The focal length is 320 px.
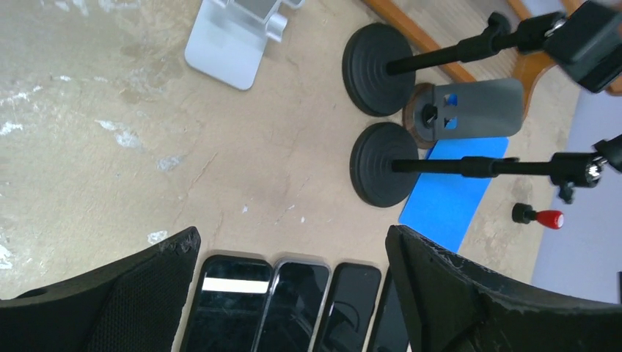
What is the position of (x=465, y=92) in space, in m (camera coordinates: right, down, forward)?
(0.181, -0.104, 0.379)

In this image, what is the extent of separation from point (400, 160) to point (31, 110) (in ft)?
1.16

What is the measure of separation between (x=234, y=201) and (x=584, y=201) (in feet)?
2.59

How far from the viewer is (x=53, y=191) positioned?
0.789 feet

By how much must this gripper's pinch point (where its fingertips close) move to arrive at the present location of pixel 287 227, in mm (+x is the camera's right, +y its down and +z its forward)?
(-24, 29, 204)

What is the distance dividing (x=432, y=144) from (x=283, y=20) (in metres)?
0.28

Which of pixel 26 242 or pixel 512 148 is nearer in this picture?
pixel 26 242

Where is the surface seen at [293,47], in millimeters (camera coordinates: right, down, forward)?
(-24, -139, 333)

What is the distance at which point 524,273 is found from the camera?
675 mm

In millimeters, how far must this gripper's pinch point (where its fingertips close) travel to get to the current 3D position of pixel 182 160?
185

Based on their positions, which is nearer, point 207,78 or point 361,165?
point 207,78

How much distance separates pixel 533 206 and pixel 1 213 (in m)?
0.82

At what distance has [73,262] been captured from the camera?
0.826 ft

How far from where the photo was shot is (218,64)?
288mm

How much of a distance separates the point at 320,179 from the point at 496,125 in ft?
0.72

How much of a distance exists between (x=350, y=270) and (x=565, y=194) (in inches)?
9.32

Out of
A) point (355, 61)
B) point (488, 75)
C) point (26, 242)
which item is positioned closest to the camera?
point (26, 242)

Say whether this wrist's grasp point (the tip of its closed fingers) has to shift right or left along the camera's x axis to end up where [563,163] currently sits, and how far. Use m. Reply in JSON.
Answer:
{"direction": "right", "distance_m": 0.198}

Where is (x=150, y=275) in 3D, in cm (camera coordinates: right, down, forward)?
(-5.3, 3.1, 10.1)

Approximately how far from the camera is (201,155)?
0.970 feet

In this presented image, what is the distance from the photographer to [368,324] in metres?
0.42

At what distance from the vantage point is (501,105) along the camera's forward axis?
36.5 cm

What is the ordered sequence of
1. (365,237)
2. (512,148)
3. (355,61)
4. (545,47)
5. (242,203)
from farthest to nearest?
(512,148)
(365,237)
(355,61)
(242,203)
(545,47)

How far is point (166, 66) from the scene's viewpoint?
27.2cm

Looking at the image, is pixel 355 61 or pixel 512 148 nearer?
pixel 355 61

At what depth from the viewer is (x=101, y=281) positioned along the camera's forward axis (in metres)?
0.08

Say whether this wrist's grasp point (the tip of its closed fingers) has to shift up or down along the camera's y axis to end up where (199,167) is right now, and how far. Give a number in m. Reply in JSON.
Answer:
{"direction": "up", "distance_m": 0.036}
